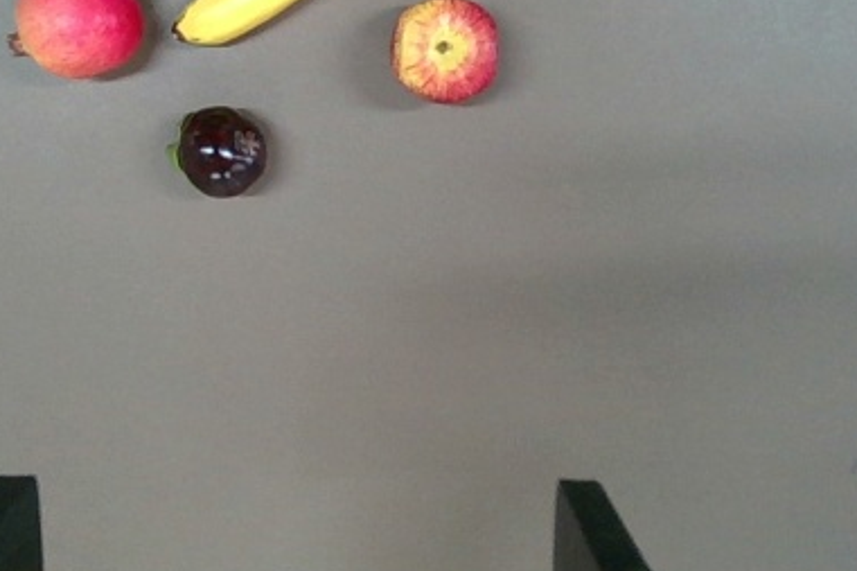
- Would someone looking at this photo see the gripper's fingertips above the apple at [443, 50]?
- no
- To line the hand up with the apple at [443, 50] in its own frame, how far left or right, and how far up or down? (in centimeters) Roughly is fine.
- right by 7 centimeters, up by 12 centimeters
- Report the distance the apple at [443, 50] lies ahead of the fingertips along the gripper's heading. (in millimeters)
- 400 millimeters
